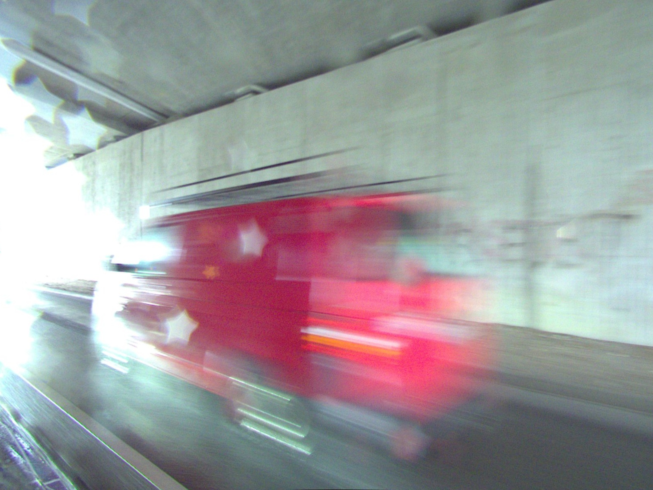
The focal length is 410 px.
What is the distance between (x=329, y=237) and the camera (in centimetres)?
269

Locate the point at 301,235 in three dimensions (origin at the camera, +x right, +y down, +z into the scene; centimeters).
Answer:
(-17, -6, 288)

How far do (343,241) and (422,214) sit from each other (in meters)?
0.57

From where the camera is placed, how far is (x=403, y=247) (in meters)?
2.29

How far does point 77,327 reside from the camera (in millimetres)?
8243

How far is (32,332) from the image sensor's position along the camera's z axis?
7.87 meters

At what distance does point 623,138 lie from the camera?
220 inches

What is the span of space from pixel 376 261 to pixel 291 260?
75 cm

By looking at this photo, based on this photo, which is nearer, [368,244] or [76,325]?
[368,244]

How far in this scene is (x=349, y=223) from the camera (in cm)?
260

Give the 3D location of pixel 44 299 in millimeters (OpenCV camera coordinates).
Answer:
(-9194, 1726, 13694)

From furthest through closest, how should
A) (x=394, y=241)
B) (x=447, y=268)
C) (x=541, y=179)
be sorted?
(x=541, y=179) → (x=394, y=241) → (x=447, y=268)

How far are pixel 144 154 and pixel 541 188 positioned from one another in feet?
48.3

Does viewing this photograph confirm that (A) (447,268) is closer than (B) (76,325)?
Yes

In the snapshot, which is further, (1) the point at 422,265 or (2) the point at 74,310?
(2) the point at 74,310

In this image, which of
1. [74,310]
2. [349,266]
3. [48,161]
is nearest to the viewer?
[349,266]

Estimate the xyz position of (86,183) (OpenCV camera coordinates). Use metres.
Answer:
(-11.97, -3.01, 20.83)

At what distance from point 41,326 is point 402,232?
880 cm

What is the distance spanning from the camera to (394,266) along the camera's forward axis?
229cm

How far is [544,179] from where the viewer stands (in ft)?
20.6

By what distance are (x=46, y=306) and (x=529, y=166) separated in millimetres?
12602

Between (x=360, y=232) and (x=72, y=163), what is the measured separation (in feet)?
80.6

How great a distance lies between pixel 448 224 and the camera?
7.05 ft
